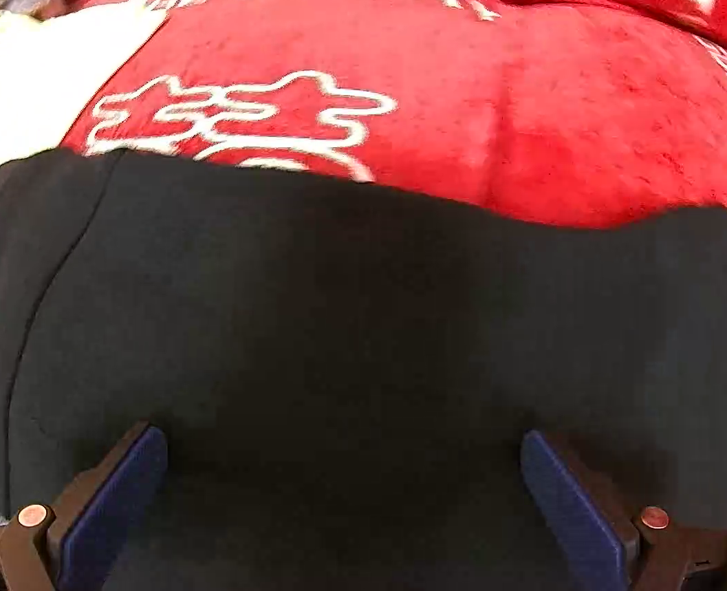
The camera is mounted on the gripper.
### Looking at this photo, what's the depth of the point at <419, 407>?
The depth is 0.103 meters.

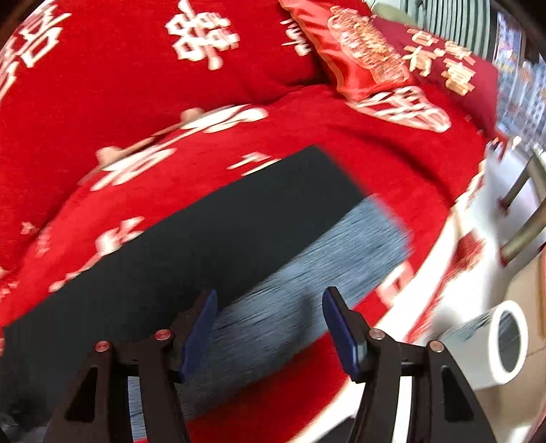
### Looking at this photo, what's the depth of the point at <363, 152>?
The depth is 0.305 meters.

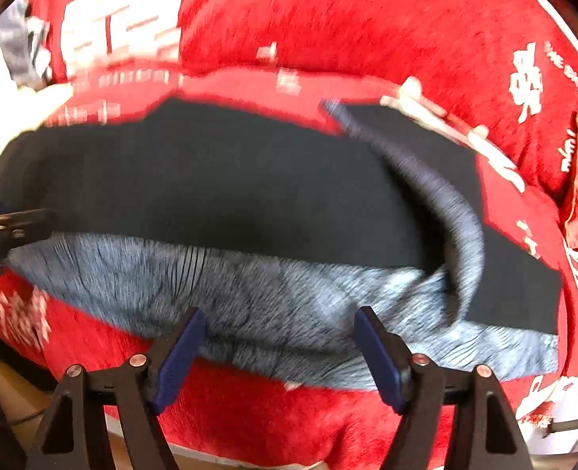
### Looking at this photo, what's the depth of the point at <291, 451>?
The depth is 0.096 meters.

